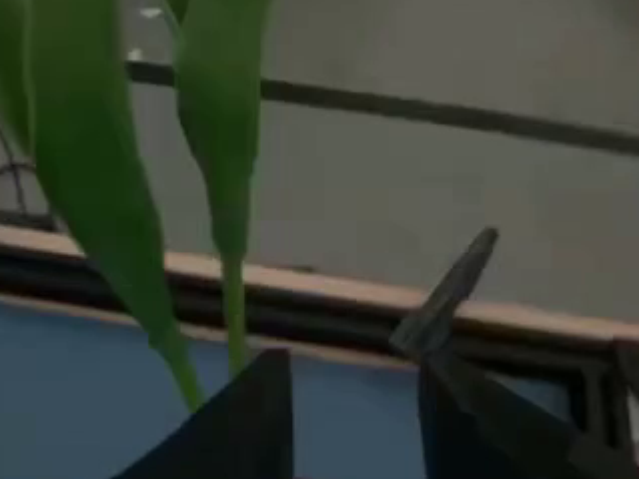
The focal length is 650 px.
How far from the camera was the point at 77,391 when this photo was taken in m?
0.30

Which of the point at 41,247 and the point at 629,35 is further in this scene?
the point at 629,35

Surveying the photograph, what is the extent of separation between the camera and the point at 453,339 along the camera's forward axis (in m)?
0.32

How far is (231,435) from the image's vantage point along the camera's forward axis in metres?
0.07

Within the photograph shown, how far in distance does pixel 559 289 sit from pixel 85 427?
1.27m

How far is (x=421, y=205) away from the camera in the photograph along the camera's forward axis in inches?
59.25

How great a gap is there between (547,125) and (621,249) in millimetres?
388

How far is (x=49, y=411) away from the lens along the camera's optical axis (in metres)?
0.30

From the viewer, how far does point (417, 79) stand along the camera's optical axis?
1747 millimetres

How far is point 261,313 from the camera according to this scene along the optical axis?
0.33m

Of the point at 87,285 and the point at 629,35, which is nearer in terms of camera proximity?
the point at 87,285

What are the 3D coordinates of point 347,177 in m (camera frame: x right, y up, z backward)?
(0.064, 0.144, -1.536)

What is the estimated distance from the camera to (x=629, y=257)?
1462 mm

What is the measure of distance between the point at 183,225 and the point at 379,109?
1.960ft

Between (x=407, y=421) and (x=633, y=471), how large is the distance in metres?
0.25

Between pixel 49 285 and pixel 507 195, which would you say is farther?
pixel 507 195

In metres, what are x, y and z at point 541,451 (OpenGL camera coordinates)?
(0.024, -0.023, -0.070)
